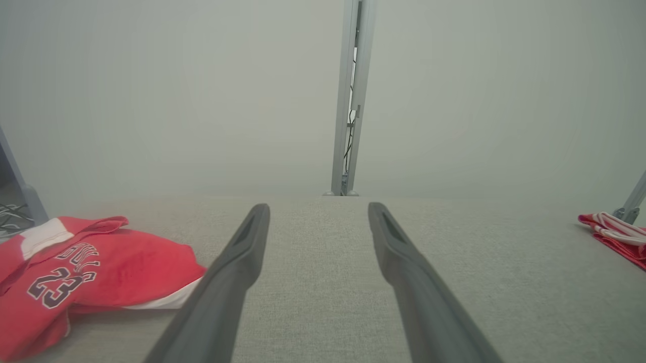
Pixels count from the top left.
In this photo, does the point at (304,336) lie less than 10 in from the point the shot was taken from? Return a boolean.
True

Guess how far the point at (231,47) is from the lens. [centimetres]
That's 56.8 cm.

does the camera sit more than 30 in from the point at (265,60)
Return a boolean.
False

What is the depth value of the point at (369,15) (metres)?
Looks like 0.564 m.

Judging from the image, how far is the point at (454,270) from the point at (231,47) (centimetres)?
They're about 63.1 cm apart.

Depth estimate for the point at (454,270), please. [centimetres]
The depth is 28.3 cm.

